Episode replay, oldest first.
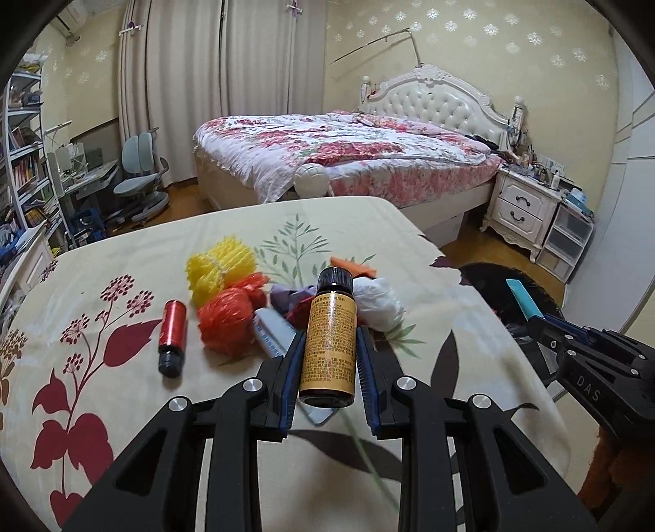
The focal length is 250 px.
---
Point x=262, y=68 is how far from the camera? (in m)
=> 2.08
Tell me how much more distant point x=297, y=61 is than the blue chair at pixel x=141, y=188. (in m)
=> 0.62
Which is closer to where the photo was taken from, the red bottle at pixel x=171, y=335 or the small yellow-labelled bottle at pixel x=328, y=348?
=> small yellow-labelled bottle
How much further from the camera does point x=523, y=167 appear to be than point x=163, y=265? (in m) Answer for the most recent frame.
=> 1.09
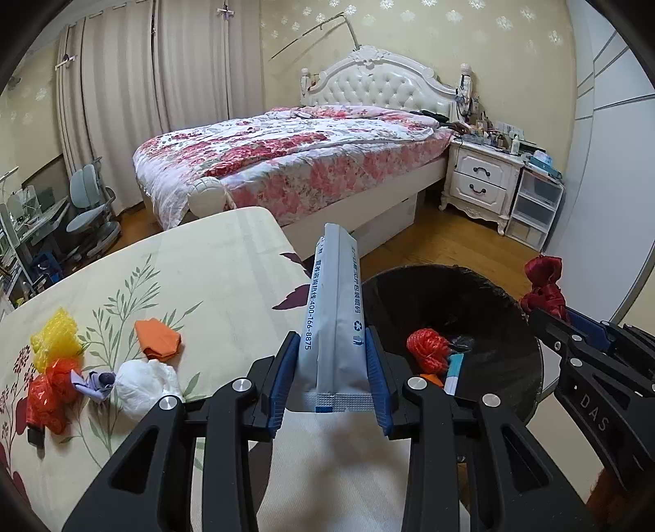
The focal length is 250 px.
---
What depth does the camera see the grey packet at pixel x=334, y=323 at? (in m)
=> 0.11
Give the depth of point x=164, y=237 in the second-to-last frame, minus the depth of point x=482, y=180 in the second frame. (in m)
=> -1.04
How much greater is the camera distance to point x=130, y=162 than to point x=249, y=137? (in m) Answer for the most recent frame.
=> 0.94
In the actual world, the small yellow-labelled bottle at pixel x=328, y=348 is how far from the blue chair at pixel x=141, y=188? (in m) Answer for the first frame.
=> 2.33
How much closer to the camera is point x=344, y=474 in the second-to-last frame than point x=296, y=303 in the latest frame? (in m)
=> 0.09
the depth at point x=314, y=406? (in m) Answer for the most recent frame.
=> 0.09
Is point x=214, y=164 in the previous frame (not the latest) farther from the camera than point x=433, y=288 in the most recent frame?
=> yes
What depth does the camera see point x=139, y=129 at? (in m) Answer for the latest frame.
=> 1.70
